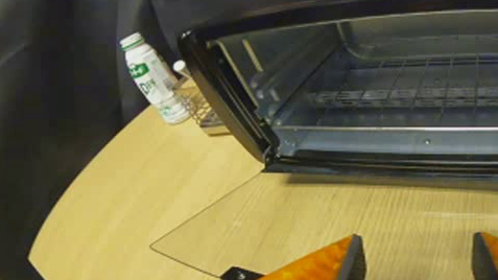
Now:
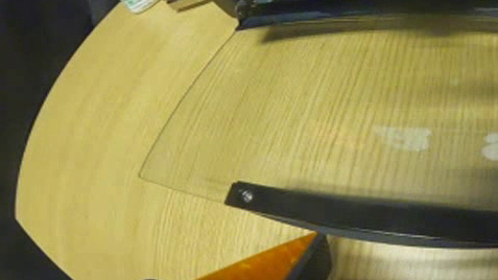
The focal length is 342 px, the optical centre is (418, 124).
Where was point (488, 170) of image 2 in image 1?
out of view
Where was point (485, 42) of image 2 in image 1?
[462, 197]
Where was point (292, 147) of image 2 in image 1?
hidden
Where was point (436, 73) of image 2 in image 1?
[421, 223]
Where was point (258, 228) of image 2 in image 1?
out of view
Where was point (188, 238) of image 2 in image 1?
out of view
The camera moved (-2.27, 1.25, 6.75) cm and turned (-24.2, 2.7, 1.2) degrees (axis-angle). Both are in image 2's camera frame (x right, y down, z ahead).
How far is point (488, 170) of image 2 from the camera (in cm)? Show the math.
Match in image 1: out of view, so can't triangulate
Estimated depth ≈ 18.5 cm
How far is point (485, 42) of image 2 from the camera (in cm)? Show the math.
Match in image 1: (462, 197)
Lens distortion: too large to triangulate
Estimated depth ≈ 23.0 cm
